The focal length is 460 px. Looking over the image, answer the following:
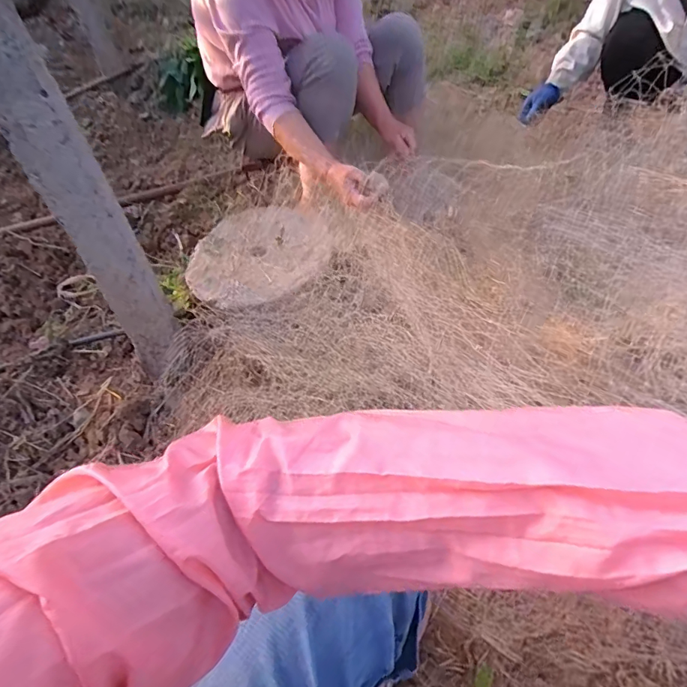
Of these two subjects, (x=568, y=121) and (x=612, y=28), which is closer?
(x=612, y=28)

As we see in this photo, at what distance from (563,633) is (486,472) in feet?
2.244

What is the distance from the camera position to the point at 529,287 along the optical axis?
81.6cm

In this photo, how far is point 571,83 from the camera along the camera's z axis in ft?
4.938

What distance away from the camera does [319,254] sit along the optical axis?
3.299 ft

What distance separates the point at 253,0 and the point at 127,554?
1103 millimetres

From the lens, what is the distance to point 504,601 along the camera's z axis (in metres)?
0.717

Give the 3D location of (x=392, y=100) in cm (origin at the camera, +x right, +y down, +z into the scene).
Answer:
(12.6, -62.3, 117.0)

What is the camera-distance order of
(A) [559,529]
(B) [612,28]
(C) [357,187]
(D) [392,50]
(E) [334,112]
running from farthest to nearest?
(B) [612,28], (D) [392,50], (E) [334,112], (C) [357,187], (A) [559,529]

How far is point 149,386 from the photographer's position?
3.376 feet

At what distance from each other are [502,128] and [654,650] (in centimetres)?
190.9

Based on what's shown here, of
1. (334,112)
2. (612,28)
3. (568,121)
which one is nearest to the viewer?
(334,112)

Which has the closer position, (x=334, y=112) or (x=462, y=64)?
(x=334, y=112)

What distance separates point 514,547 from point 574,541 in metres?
0.023

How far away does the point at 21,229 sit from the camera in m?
1.418

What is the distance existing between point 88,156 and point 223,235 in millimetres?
362

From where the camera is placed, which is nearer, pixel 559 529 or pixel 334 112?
pixel 559 529

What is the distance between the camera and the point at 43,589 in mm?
149

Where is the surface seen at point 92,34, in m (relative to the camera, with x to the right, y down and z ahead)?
(-1.113, -1.369, 2.021)

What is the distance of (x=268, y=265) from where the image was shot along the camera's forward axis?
41.82 inches

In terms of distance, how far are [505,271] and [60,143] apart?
0.765m

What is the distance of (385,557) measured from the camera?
0.199 m

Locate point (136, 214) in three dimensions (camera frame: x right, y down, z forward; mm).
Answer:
(-695, -434, 1528)
